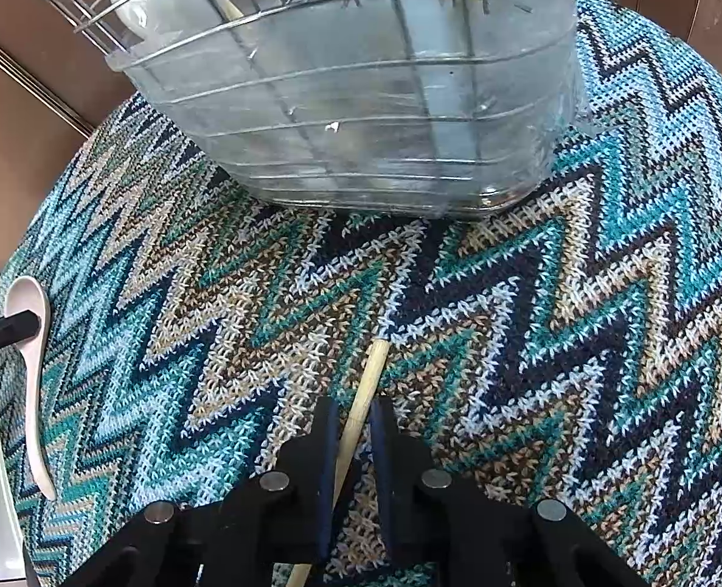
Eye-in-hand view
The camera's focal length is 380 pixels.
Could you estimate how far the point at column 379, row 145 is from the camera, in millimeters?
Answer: 106 millimeters
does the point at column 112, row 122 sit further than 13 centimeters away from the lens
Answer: yes
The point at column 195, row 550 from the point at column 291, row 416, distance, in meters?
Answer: 0.07 meters
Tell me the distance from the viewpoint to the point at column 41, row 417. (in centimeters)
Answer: 16 centimeters
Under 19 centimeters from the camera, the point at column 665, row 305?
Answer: yes
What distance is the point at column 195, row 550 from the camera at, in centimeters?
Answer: 6 centimeters
